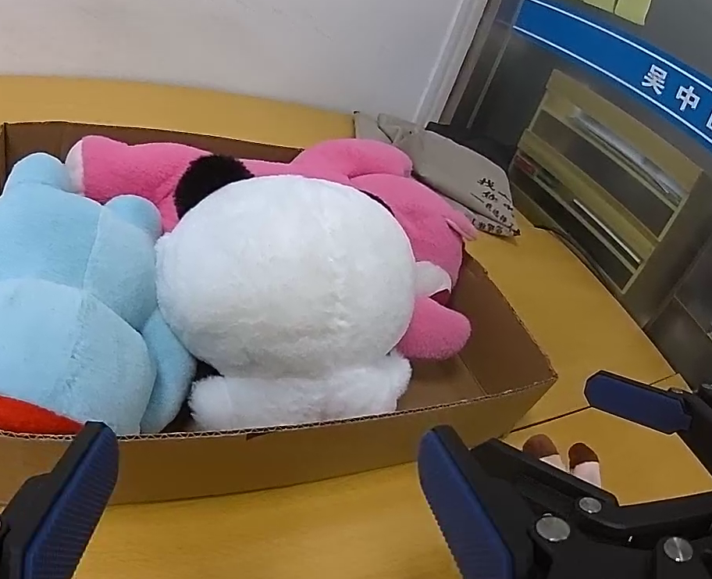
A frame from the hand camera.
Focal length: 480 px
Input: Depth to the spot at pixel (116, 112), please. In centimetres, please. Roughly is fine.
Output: The depth is 64 cm.
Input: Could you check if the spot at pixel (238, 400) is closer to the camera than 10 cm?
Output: no
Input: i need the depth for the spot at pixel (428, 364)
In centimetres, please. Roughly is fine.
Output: The depth is 45 cm.
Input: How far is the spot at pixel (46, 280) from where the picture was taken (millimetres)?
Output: 212 mm, roughly.
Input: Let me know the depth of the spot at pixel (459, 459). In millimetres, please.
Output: 100 mm.
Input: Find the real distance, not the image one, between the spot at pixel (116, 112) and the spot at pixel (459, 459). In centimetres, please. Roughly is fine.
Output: Looks like 74 cm.
